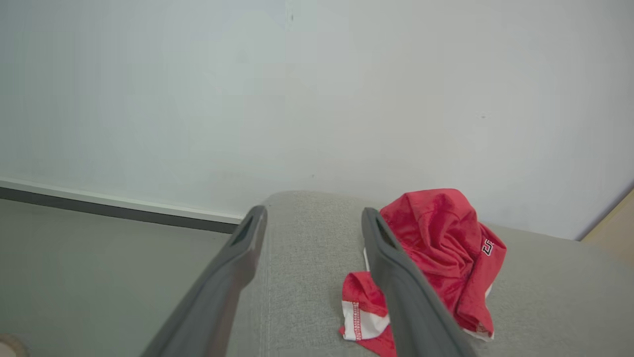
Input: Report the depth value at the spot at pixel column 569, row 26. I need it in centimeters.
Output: 51.7
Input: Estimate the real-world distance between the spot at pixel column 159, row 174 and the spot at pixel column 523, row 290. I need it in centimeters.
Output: 76.7
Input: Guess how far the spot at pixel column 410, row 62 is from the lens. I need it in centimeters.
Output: 53.6
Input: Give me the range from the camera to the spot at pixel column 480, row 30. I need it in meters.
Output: 0.511
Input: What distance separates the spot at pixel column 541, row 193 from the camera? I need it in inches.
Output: 31.6
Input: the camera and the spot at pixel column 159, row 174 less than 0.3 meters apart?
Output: no
